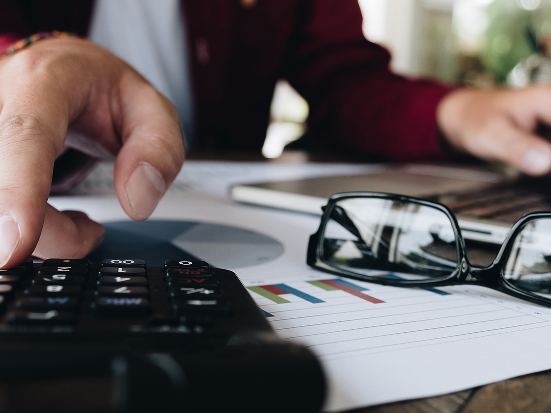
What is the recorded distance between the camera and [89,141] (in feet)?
1.26

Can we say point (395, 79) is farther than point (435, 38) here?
No

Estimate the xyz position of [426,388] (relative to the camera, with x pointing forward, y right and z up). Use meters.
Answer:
(0.20, 0.05, -0.06)

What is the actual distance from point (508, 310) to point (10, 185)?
235 mm

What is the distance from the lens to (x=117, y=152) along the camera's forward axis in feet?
1.28

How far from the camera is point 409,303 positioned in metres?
0.30

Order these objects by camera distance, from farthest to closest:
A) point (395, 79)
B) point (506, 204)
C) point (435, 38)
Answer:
1. point (435, 38)
2. point (395, 79)
3. point (506, 204)

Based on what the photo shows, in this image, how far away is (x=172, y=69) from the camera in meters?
1.04

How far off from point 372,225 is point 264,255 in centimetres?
7

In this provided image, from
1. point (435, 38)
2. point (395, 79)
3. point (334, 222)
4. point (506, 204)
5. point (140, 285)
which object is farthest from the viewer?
point (435, 38)

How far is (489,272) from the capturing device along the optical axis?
0.32 m

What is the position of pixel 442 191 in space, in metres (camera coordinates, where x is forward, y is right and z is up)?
(0.57, 0.15, 0.01)

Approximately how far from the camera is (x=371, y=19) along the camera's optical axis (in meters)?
6.23

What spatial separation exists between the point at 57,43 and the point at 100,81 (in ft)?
0.14

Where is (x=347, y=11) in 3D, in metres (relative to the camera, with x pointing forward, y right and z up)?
(1.08, 0.12, 0.33)

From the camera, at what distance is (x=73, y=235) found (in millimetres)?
315

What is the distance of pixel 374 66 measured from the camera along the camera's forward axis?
1021 millimetres

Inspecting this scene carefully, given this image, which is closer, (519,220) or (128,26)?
(519,220)

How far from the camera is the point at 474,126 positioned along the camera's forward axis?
0.73m

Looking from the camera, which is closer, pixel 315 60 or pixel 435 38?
pixel 315 60

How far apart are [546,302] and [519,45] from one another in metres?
1.89

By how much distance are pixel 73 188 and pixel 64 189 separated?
1.6 inches

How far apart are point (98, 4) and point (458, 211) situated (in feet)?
2.39
